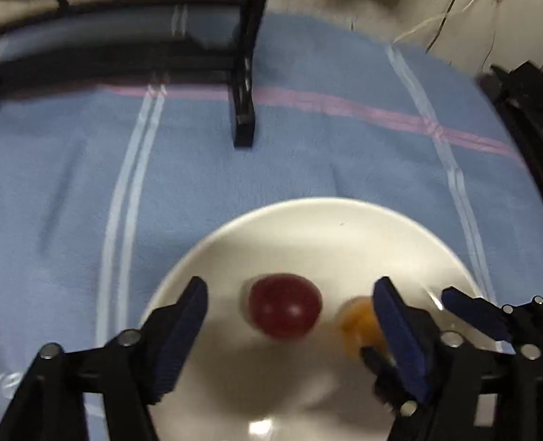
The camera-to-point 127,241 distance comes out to 18.7 cm.
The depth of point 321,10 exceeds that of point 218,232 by 55.7 cm.
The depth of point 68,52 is 19.0 cm.
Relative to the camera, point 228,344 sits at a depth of 16.7 cm.
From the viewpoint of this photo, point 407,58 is 36.2 cm away.
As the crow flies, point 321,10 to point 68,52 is 80.4 cm.
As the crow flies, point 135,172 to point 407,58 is 40.5 cm.
